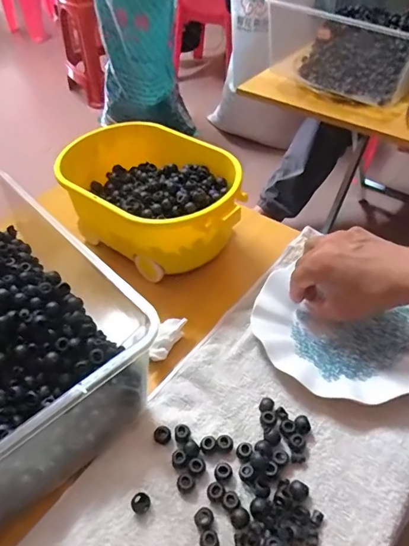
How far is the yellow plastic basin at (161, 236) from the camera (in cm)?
55.1
